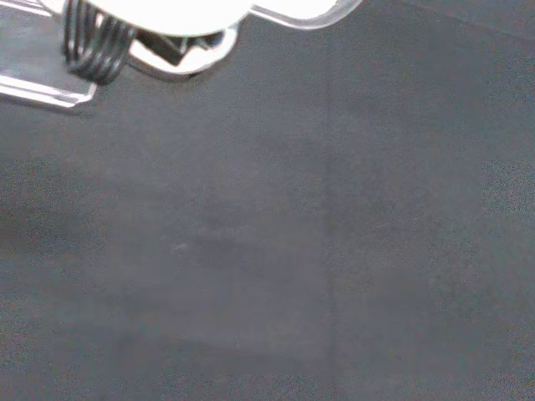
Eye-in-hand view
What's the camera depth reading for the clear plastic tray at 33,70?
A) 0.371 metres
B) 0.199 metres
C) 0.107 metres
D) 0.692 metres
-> A) 0.371 metres
